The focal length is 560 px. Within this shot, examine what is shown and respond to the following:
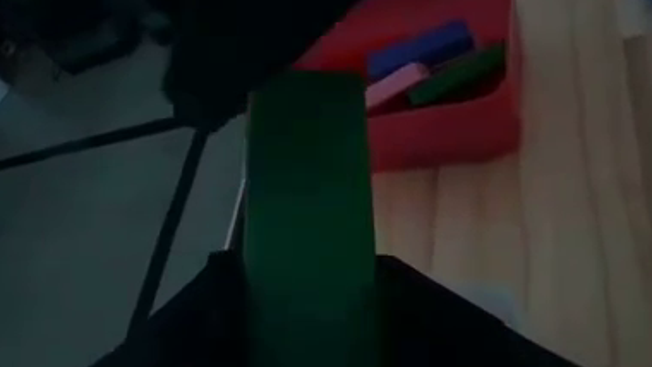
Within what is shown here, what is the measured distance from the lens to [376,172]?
1.343 feet

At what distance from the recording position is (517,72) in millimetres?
359

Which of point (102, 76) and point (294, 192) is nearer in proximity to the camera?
point (294, 192)

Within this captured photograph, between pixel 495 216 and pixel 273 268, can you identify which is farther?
pixel 495 216

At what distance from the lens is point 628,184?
0.325m

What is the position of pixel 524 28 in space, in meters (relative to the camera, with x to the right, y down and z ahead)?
(0.142, -0.113, 0.419)

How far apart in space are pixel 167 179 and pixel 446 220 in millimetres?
1727

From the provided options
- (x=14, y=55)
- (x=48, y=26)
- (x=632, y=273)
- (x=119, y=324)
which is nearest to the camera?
(x=632, y=273)

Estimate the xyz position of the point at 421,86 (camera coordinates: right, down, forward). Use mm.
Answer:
(65, -68, 396)

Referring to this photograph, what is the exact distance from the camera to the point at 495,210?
1.158 feet

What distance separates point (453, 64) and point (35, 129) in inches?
110.98

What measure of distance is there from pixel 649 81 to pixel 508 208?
0.367 feet

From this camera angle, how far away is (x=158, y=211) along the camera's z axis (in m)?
1.887

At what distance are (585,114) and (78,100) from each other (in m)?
2.717

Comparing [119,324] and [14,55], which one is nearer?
[119,324]

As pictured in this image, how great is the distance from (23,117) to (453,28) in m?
3.021

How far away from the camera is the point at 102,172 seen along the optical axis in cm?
220.7

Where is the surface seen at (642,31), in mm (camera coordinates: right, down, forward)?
(199, -96, 372)

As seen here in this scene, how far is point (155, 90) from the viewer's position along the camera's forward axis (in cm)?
234.1

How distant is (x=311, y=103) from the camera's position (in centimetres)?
10.3

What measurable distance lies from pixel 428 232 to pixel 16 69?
11.824 ft

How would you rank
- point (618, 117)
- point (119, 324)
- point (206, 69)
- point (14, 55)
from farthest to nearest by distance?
1. point (14, 55)
2. point (119, 324)
3. point (618, 117)
4. point (206, 69)

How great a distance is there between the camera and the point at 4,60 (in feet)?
11.131
